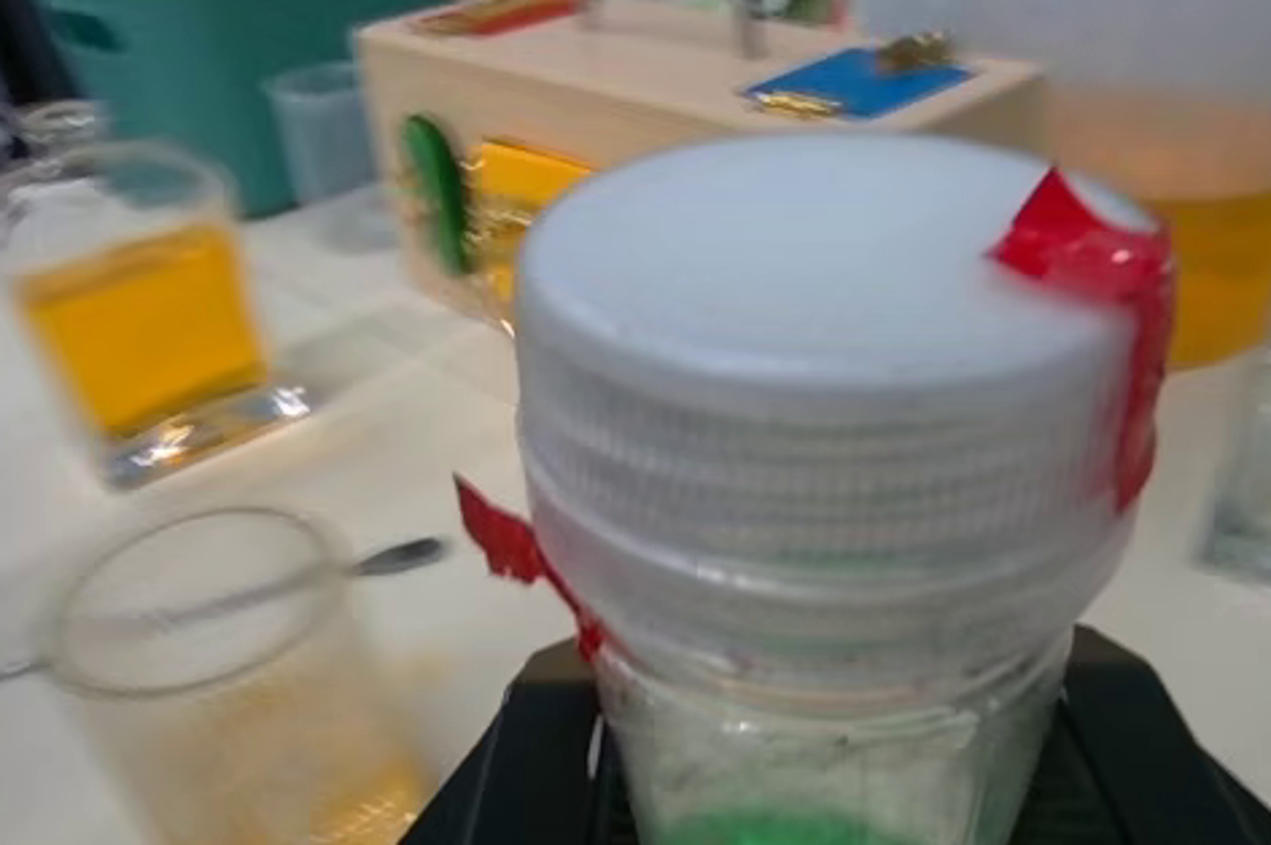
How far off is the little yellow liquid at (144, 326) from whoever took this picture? Maybe 16.5 in.
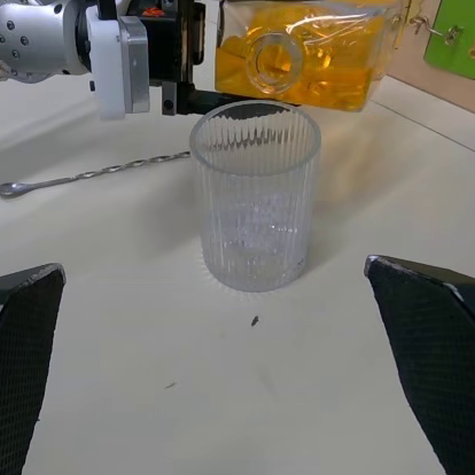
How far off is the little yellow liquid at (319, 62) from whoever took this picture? Maybe 9.4 in.
